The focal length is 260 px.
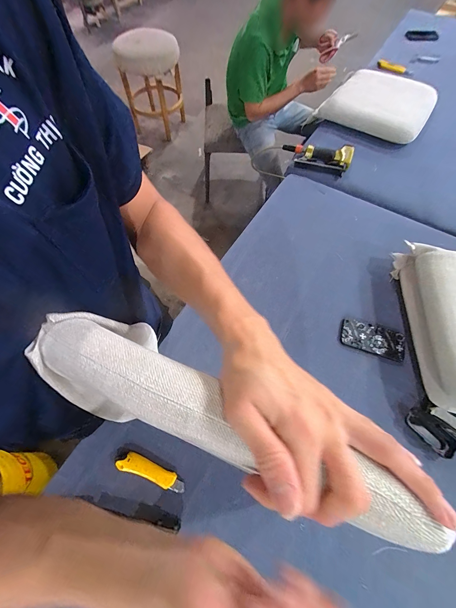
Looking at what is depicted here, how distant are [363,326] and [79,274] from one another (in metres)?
0.680

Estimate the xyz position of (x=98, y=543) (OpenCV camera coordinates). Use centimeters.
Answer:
(-11.6, 21.6, 23.5)

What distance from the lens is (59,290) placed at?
24.1 centimetres

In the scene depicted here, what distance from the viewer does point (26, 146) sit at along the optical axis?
0.592ft

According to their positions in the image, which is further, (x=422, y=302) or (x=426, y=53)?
(x=426, y=53)

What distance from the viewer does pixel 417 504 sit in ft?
0.560

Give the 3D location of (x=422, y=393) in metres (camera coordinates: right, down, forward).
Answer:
(0.473, 0.219, 0.635)

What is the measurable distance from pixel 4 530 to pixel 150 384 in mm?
212

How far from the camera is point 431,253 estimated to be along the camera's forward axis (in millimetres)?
670

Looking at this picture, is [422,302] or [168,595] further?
[422,302]

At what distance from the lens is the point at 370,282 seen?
77.0cm

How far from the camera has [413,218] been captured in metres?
0.906

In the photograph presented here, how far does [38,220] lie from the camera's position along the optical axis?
19.5 centimetres

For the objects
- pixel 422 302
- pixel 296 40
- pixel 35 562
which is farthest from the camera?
pixel 296 40

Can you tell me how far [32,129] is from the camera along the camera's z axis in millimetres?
183

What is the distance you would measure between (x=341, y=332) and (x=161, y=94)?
219.8cm

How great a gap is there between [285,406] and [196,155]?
8.276 feet

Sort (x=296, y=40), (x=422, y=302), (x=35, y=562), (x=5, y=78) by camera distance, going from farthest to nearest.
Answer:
(x=296, y=40) → (x=422, y=302) → (x=35, y=562) → (x=5, y=78)

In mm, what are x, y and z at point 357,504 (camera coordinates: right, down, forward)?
(78, 120, 156)

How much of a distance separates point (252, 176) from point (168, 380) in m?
1.997

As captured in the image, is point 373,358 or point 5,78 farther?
point 373,358

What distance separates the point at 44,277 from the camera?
21.7 cm

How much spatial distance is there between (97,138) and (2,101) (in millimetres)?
74
